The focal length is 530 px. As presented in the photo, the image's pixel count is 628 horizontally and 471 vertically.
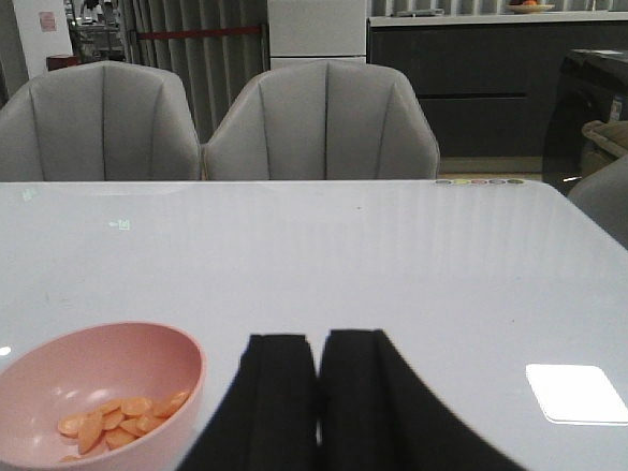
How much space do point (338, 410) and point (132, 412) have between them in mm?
315

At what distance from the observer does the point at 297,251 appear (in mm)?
634

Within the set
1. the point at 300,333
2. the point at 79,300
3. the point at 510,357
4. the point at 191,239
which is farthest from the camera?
the point at 191,239

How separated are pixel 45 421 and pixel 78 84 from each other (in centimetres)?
99.2

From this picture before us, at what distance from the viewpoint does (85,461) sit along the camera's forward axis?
0.267 meters

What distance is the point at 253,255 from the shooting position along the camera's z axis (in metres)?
0.628

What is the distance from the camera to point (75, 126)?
1.163 m

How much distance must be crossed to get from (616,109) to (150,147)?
4.475 feet

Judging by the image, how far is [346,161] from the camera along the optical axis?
1147 mm

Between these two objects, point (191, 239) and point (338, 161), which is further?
point (338, 161)

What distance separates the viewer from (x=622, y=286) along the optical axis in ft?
1.792

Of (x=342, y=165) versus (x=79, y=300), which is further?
(x=342, y=165)

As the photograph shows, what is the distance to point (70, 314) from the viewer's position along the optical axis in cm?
51.4

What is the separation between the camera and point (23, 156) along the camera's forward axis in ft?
3.687

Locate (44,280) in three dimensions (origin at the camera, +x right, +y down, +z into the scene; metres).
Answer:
(-0.297, 0.050, 0.582)

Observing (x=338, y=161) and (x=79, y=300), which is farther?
(x=338, y=161)

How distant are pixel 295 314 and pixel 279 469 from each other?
17.06 inches

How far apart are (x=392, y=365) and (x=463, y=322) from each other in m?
0.414

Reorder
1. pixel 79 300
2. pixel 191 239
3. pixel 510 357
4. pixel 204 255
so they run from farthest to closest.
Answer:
pixel 191 239
pixel 204 255
pixel 79 300
pixel 510 357

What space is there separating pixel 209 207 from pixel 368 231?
0.248m

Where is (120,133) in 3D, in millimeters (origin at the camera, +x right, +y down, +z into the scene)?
(-428, -226, 1165)

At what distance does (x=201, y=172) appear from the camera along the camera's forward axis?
108.7 cm

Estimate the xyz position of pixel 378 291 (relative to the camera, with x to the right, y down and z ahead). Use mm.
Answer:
(66, 57, 543)
